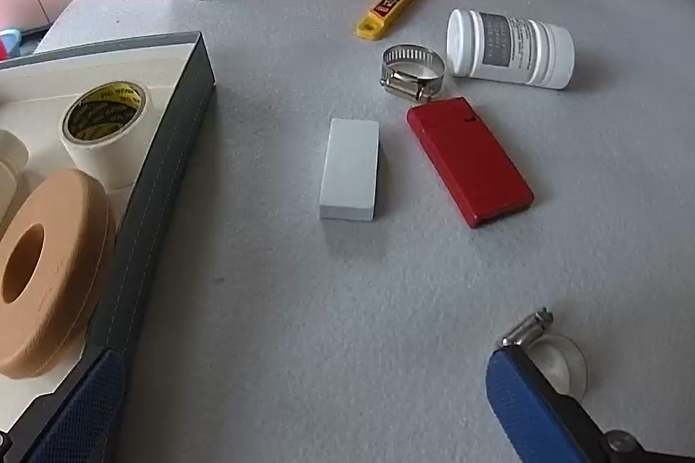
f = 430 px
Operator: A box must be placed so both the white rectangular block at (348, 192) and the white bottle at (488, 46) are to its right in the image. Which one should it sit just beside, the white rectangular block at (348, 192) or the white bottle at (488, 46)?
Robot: the white rectangular block
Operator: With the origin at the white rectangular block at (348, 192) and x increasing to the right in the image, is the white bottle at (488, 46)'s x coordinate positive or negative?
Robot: positive
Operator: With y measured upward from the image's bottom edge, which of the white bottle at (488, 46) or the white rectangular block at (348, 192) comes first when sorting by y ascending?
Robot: the white rectangular block
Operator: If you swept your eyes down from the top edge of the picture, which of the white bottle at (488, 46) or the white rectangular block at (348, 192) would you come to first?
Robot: the white bottle
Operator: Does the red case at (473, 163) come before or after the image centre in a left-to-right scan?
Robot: after
